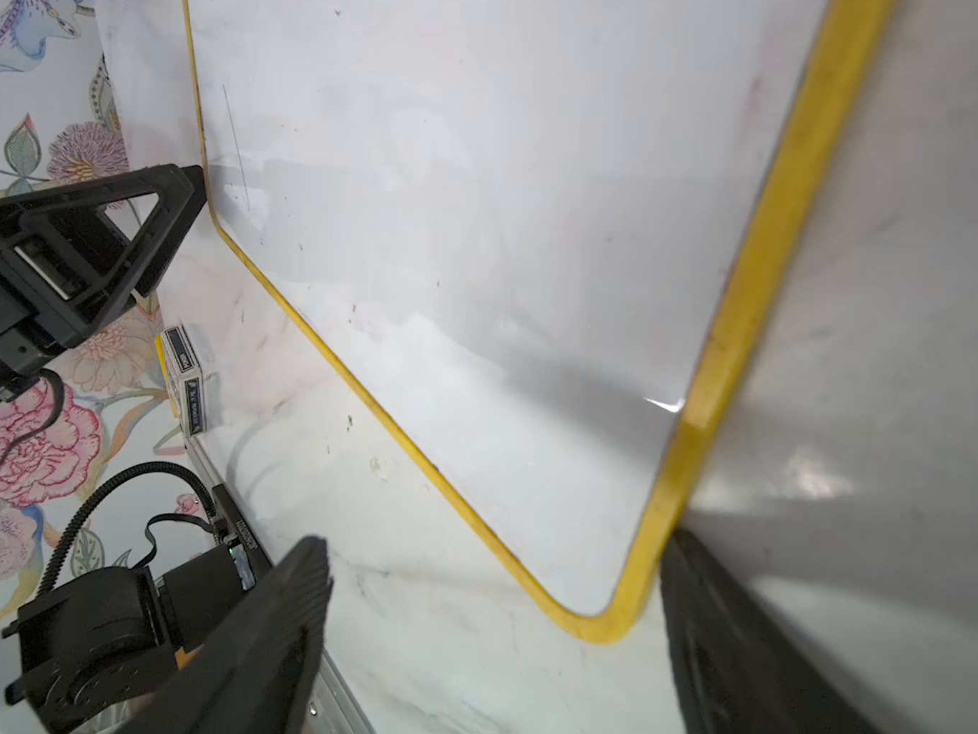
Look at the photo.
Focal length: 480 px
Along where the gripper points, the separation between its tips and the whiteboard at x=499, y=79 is 4.0 centimeters.
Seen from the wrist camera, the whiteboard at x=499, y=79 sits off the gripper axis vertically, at 8.2 centimeters up.
